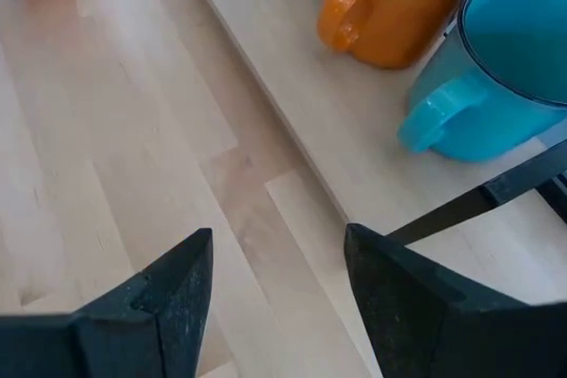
the blue mug at (495, 90) forward distance from tips along the approach axis ... 13.4 centimetres
fingertip-to-small orange mug at (381, 29) distance ... 26.0 centimetres
required vertical TCP shift to the blue mug at (495, 90), wrist frame ... up 3.9 centimetres
TCP to the handle at (460, 95) along tool axis ... 14.3 centimetres
Hand cam up/down from the gripper axis for the handle at (460, 95) ... up
the blue mug at (495, 90) L/R of the gripper ... right
